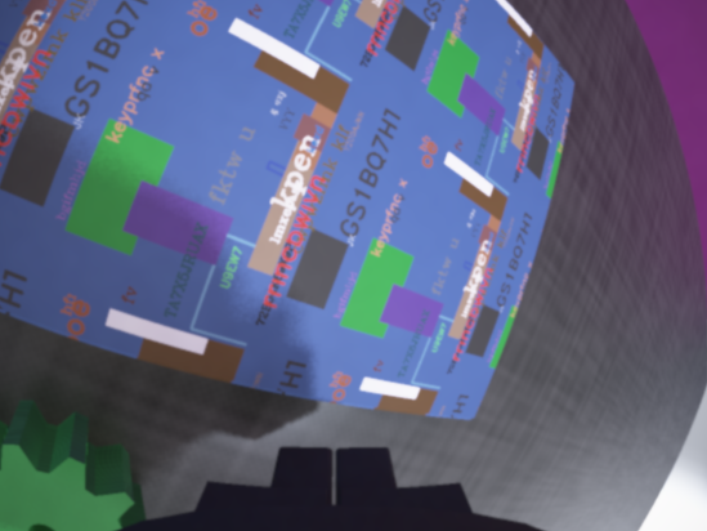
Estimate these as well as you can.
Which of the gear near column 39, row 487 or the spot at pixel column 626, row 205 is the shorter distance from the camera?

gear near column 39, row 487

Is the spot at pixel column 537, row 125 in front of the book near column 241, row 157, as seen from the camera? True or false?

False

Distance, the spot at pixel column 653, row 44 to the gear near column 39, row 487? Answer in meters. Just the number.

0.587

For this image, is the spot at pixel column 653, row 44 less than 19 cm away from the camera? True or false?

False

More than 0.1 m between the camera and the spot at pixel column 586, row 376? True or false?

True

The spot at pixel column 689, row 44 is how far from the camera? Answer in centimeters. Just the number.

29.8

